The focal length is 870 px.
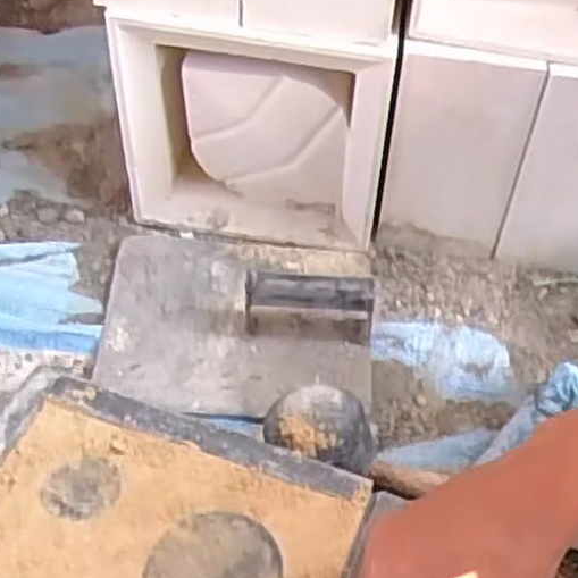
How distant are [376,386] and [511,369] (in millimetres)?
111

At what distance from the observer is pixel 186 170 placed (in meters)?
0.73

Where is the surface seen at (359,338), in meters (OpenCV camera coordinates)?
(0.057, 0.040, 0.691)

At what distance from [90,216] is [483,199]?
0.33m

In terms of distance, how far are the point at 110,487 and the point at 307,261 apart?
30.1cm

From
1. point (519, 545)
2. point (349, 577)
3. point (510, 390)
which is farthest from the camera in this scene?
point (510, 390)

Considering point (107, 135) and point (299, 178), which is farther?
point (107, 135)

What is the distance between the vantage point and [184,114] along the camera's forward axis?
27.13 inches

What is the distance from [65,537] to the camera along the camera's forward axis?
469 mm

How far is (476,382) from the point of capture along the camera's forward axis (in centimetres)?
67.1

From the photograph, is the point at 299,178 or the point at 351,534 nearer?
the point at 351,534

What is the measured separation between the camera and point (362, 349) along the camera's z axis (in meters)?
0.68

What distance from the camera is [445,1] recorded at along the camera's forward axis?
0.59 metres

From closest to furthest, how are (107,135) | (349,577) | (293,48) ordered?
(349,577)
(293,48)
(107,135)

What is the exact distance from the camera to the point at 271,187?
2.387 feet

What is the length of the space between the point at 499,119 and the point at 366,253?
0.17 meters

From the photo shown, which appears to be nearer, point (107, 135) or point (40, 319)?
point (40, 319)

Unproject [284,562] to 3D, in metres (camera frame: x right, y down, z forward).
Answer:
(-0.002, 0.144, 0.458)

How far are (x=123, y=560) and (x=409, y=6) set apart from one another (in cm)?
39.5

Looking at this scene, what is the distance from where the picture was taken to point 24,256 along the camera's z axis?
0.72 meters

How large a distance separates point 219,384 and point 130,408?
0.479 ft

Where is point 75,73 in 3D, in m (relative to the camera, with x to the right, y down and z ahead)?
(-0.211, -0.215, 0.904)

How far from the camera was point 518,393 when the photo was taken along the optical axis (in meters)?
0.67
